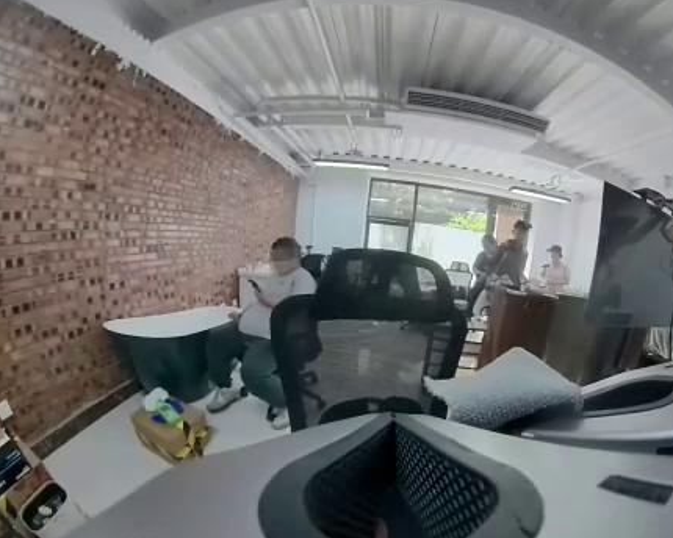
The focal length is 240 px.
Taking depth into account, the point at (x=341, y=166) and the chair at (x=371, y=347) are 328 centimetres apart.
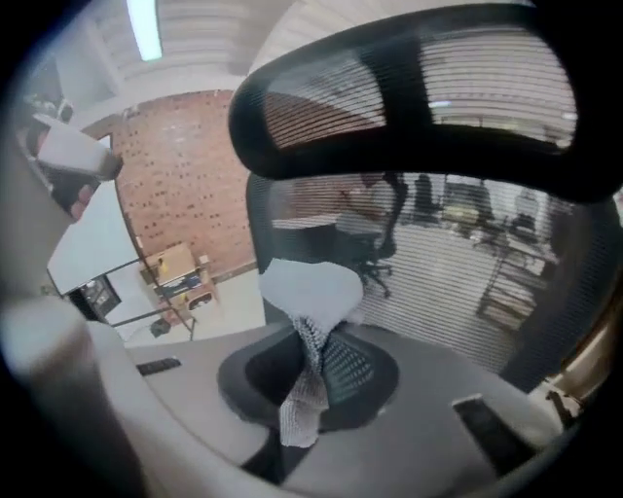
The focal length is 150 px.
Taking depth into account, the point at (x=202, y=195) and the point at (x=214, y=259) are 77 centimetres apart.
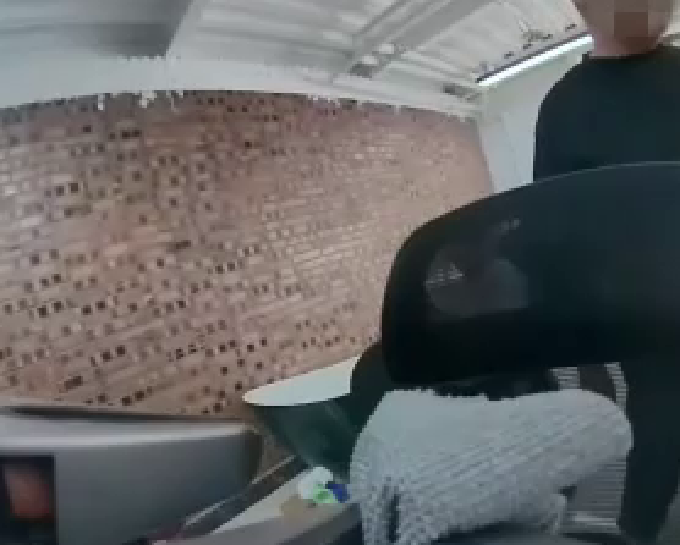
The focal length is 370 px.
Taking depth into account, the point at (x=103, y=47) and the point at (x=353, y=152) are 173 centimetres apart.
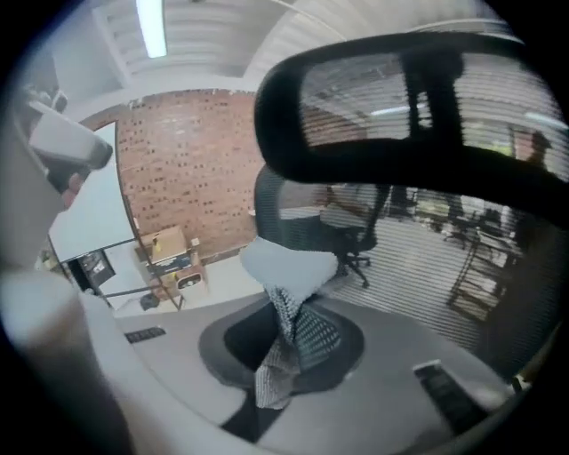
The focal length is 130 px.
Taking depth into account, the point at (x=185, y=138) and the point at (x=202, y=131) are 22 centimetres apart.
